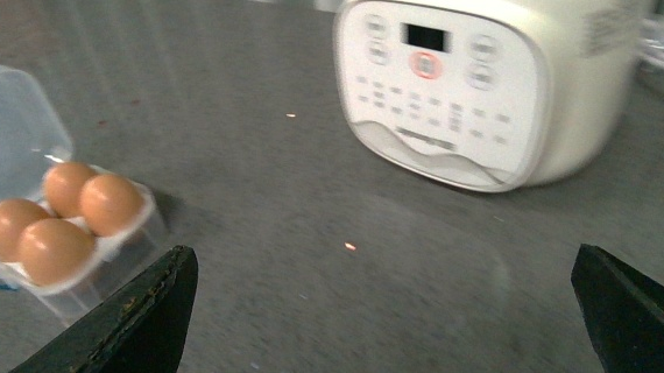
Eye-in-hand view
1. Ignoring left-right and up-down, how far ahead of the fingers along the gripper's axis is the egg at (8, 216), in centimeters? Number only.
17.8
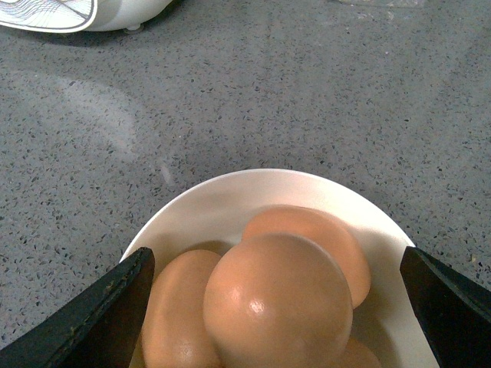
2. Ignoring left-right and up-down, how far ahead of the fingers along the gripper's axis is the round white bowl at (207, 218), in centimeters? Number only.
3.2
